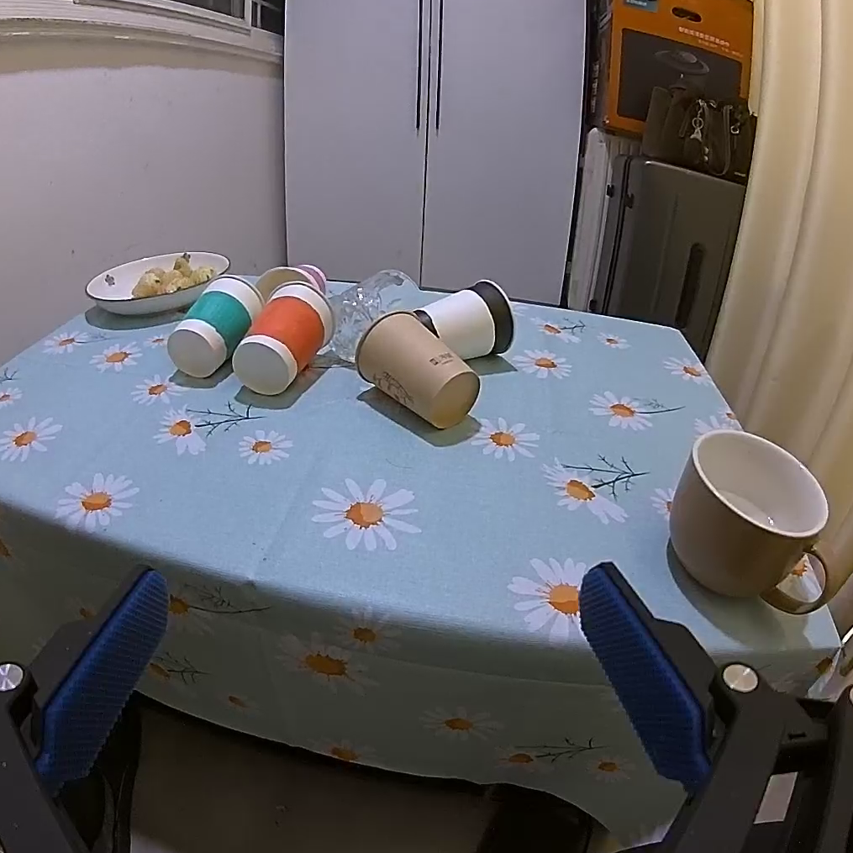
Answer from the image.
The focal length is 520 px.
The horizontal direction the beige mug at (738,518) must move in the image to reach the plain tan paper cup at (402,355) is left.
Relative to the beige mug, the plain tan paper cup in camera depth is farther.
The way the beige mug must go, vertically in the frame, to land at the plain tan paper cup is up.
